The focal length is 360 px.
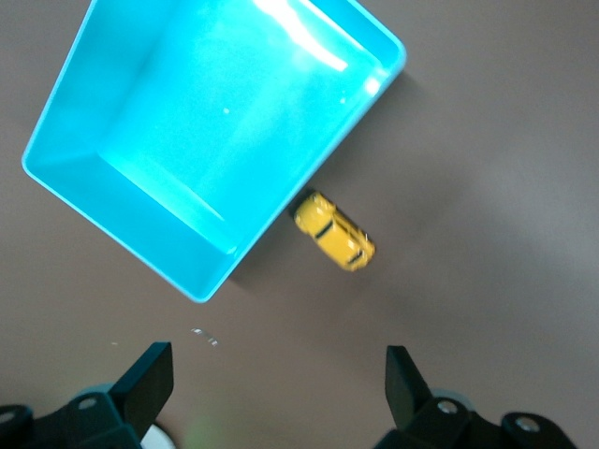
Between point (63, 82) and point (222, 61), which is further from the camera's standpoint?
point (222, 61)

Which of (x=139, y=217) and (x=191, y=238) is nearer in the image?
(x=139, y=217)

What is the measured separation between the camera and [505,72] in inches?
14.48

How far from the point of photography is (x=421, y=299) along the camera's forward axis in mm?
469

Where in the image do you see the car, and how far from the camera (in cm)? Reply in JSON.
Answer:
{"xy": [336, 232], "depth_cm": 42.0}

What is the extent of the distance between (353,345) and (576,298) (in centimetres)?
28.3

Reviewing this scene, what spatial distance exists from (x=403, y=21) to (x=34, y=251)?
579 mm

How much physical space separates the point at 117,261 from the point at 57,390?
0.306 metres

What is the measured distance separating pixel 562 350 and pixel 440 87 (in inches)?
14.58

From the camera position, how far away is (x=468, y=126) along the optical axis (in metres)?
0.390

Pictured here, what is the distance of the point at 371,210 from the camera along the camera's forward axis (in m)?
0.439

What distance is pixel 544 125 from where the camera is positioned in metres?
0.379

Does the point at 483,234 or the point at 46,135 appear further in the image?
the point at 483,234

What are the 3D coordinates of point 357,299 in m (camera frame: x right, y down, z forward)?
(0.074, 0.095, 0.482)

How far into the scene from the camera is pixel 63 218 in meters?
0.503

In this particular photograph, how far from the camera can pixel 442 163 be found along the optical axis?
407 mm

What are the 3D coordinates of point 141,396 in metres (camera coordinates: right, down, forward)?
(-0.054, 0.057, 0.121)

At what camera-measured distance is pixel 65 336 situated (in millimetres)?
579
